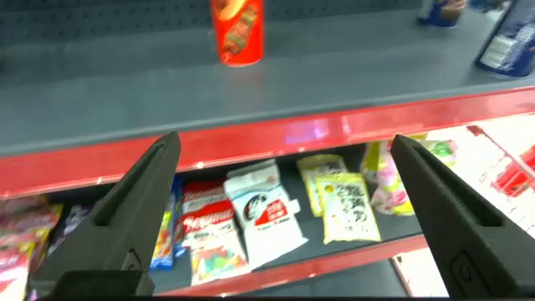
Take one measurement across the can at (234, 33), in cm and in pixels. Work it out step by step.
True size: about 6.6 cm
Endpoints: (215, 33), (262, 33)
Apparent size = 262 - 215 = 47 px
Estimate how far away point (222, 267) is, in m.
0.592
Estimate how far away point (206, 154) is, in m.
0.295
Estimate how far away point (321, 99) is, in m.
0.318
